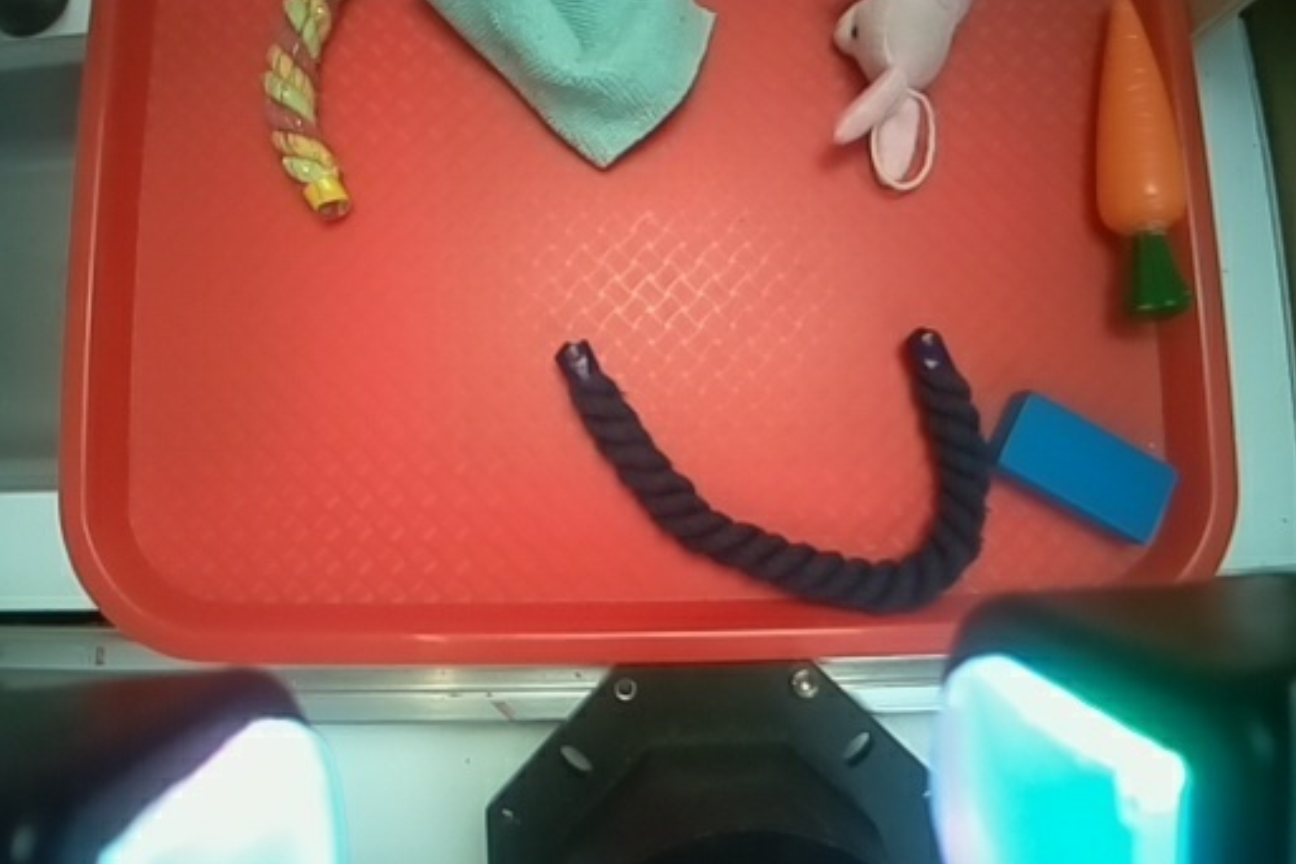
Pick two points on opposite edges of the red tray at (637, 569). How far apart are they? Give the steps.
Actual size: about 40.5 cm
Opposite edges: (72, 248), (1213, 248)
Size in the image = 1213 - 72 = 1141 px
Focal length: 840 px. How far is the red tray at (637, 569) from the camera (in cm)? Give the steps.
Depth = focal length * actual size / size in the image = 840 * 40.5 / 1141 = 29.8 cm
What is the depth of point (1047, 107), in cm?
30.7
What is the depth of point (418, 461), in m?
0.291
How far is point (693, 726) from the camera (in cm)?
27.2
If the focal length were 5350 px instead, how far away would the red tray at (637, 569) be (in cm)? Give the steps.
Depth = focal length * actual size / size in the image = 5350 * 40.5 / 1141 = 189.9 cm
